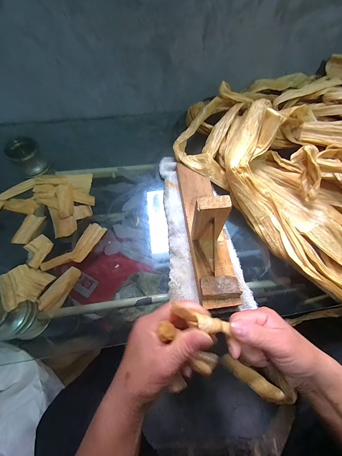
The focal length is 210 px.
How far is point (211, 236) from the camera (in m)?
0.289
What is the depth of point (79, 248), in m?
0.344
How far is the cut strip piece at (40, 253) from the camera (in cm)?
34.3
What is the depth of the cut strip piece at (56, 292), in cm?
32.5
